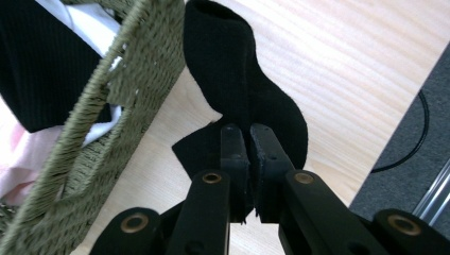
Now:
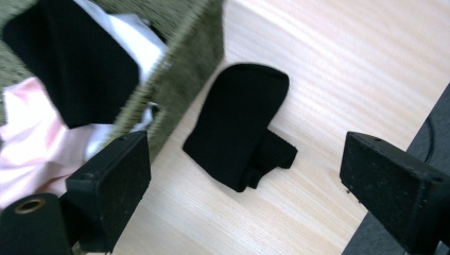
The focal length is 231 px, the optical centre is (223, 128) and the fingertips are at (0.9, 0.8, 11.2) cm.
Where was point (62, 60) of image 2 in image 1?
[13, 59]
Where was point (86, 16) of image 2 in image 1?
[40, 8]
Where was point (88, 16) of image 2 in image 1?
[42, 9]
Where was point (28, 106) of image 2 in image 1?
out of view
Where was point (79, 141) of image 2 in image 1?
[45, 145]
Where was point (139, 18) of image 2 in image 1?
[102, 8]
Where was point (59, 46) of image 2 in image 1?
[9, 44]
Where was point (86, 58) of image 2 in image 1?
[42, 56]
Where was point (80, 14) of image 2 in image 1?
[32, 6]
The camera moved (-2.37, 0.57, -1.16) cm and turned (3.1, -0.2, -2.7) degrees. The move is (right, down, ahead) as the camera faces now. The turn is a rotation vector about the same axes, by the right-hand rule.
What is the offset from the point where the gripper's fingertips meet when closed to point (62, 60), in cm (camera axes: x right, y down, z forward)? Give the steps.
In image 1: (13, 59)
Lens distortion: small
Without the rotation = (13, 59) rotated by (-3.1, 0.2, 2.7) degrees = (21, 63)
Parallax in x = 21 − 62 = -41 px
Pixels from centre = 21 − 223 = -202 px
Depth = (focal length × move right − pixels from centre × move ahead) ÷ parallax = (231 × (-2.37) − (-202) × (-1.16)) ÷ (-41) = (-547.47 − 234.32) ÷ (-41) = -781.79 ÷ (-41) = 19.1 cm
Right of the camera ≈ -13.6 cm
Down from the camera ≈ -5.6 cm
From the fingertips = (right, down, depth) − fingertips = (-13.6, -5.6, 19.1) − (0.9, 0.8, 11.2) = (-14.5, -6.4, 7.9) cm
Would the fingertips close on that exact spot? no
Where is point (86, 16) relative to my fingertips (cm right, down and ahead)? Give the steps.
In image 1: (40, 8)
Lens distortion: small
Without the rotation = (40, 8) rotated by (-3.1, 0.2, 2.7) degrees = (52, 16)
Parallax in x = 52 − 86 = -34 px
Pixels from centre = 52 − 223 = -171 px
Depth = (focal length × move right − pixels from centre × move ahead) ÷ parallax = (231 × (-2.37) − (-171) × (-1.16)) ÷ (-34) = (-547.47 − 198.36) ÷ (-34) = -745.83 ÷ (-34) = 21.9 cm
Right of the camera ≈ -13.2 cm
Down from the camera ≈ -10.7 cm
From the fingertips = (right, down, depth) − fingertips = (-13.2, -10.7, 21.9) − (0.9, 0.8, 11.2) = (-14.1, -11.5, 10.7) cm
Would the fingertips close on that exact spot? no
